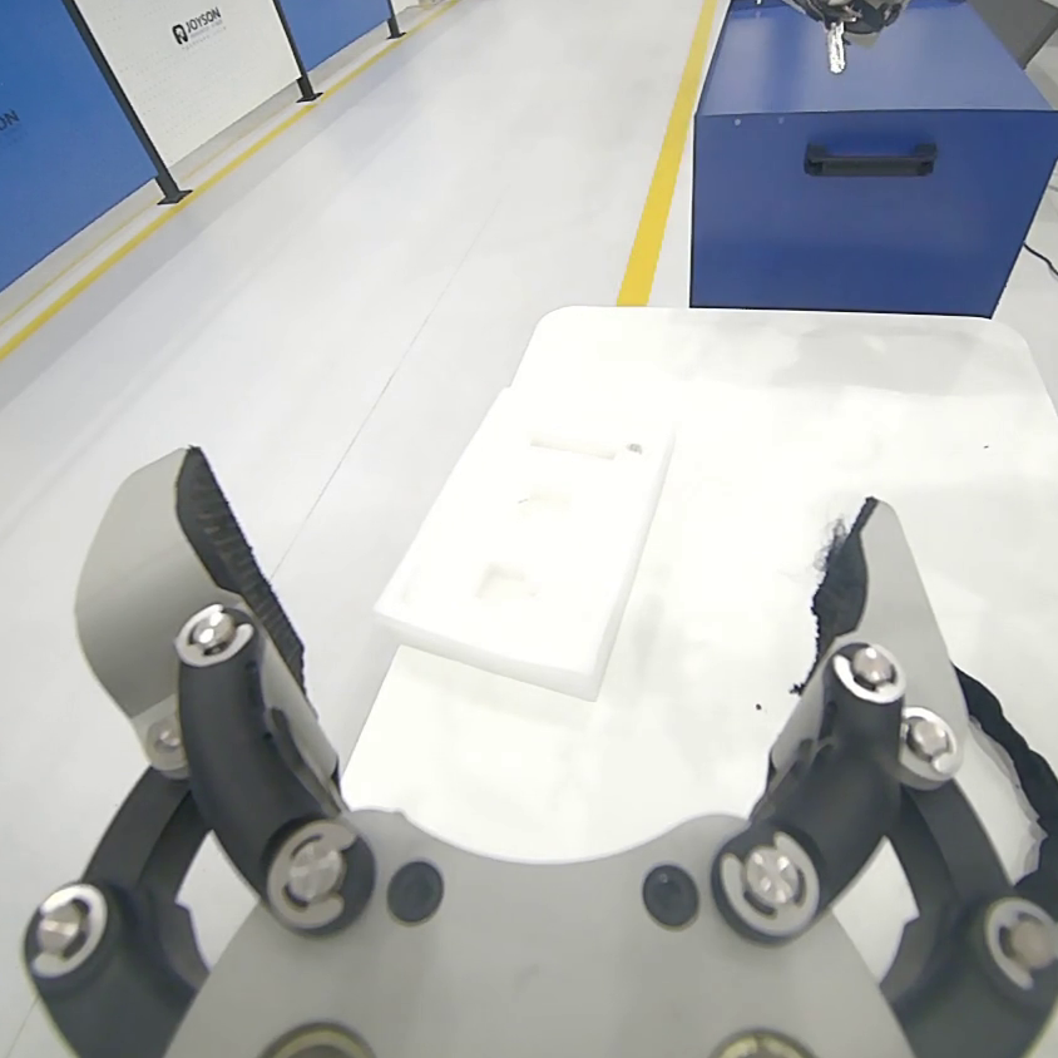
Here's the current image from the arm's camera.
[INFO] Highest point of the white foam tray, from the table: 0.042 m
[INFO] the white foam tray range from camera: 0.535 m
